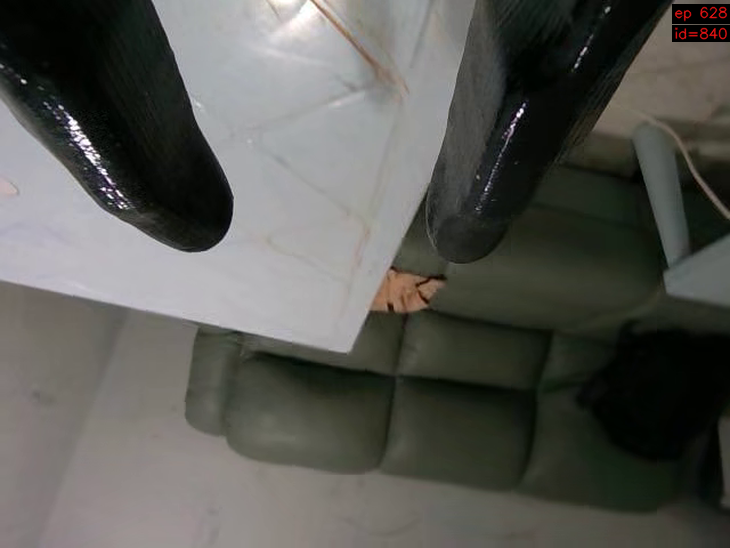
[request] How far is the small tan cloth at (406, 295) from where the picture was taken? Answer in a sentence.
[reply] Looking through the camera, the small tan cloth at (406, 295) is about 1177 mm away.
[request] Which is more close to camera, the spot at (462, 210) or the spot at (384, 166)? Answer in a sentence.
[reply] The spot at (462, 210) and the spot at (384, 166) differ in depth, and the closer of them is the spot at (462, 210).
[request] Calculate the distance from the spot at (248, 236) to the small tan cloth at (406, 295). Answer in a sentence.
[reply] The real-world distance between the spot at (248, 236) and the small tan cloth at (406, 295) is approximately 763 mm.
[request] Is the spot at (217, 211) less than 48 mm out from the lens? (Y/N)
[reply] N.
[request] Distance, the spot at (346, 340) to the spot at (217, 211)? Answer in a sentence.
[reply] The Euclidean distance from the spot at (346, 340) to the spot at (217, 211) measures 715 mm.
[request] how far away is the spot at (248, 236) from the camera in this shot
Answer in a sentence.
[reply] The spot at (248, 236) is at a depth of 452 mm.
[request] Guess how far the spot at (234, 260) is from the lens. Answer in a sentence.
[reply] The spot at (234, 260) has a depth from the camera of 515 mm.
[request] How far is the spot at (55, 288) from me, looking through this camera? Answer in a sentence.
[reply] From the look of it, the spot at (55, 288) is 841 mm from the camera.
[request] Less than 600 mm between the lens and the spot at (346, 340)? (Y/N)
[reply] N.
